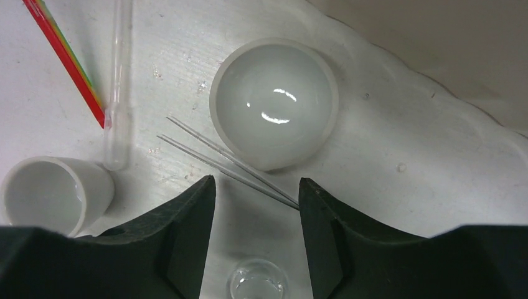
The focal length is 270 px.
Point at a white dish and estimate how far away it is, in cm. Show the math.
Pixel: (274, 98)
Edges: (228, 147), (319, 56)
Size in the image = sqrt((319 - 228)**2 + (147 - 56)**2) = 129 px
Physical size ~ 7.2 cm
Distance = focal length * physical size / size in the image = 270 * 7.2 / 129 = 15.1 cm
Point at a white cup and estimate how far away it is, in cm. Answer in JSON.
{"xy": [55, 189], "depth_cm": 15.4}
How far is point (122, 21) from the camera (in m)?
0.163
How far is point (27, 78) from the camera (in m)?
0.169
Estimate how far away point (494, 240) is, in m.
0.033
